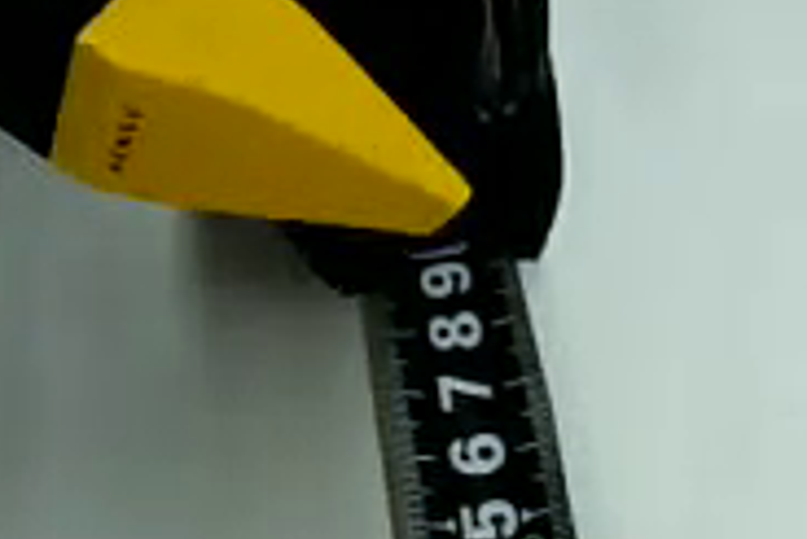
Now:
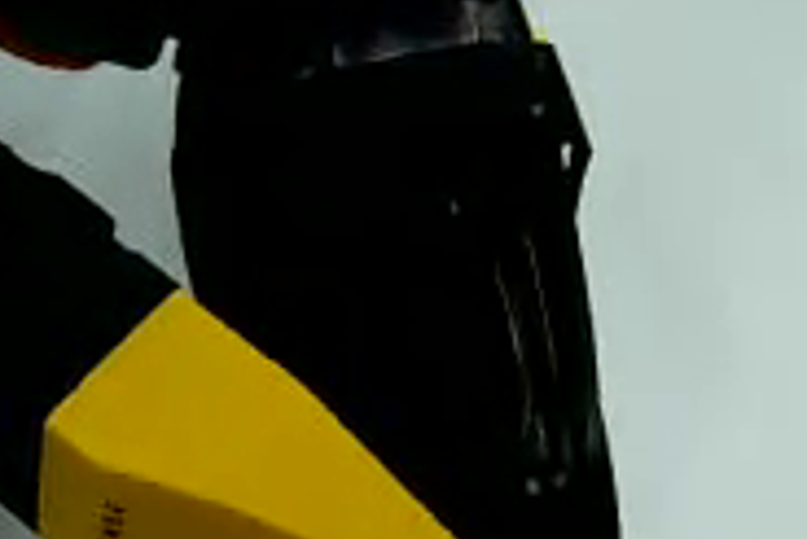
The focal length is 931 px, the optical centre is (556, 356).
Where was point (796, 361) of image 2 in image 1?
[743, 68]
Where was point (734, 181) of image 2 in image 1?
out of view
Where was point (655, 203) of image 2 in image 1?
out of view
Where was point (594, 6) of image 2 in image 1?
out of view
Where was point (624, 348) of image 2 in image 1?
[581, 48]
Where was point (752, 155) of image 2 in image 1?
out of view
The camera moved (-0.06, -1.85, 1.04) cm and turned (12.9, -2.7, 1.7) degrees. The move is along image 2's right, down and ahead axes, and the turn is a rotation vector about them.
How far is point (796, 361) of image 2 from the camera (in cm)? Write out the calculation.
Match in image 1: (743, 68)
Lens distortion: too large to triangulate
Depth ≈ 16.7 cm
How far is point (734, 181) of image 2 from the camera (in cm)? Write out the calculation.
Match in image 1: out of view, so can't triangulate
Depth ≈ 19.1 cm
